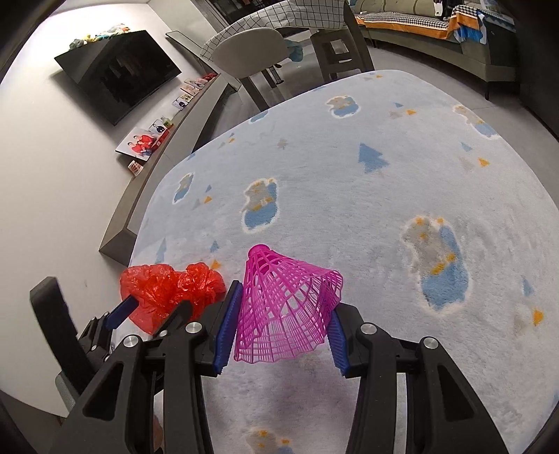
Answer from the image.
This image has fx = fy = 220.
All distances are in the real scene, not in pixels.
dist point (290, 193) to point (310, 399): 22.2 cm.
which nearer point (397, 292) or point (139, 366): Point (139, 366).
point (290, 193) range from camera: 25.8 cm.
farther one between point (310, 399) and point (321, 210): Point (321, 210).
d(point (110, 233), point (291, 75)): 239.2 cm.
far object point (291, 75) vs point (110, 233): Point (291, 75).
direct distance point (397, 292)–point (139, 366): 17.2 cm.
